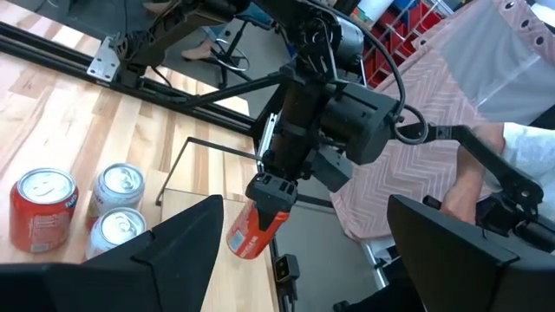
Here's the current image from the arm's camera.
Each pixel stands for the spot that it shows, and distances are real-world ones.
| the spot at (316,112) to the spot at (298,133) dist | 3.3 cm |
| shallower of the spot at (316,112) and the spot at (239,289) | the spot at (316,112) |
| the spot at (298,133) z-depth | 34.9 cm |
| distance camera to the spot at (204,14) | 46.6 cm |
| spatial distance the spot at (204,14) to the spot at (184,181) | 34.4 cm |
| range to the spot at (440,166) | 213.2 cm |
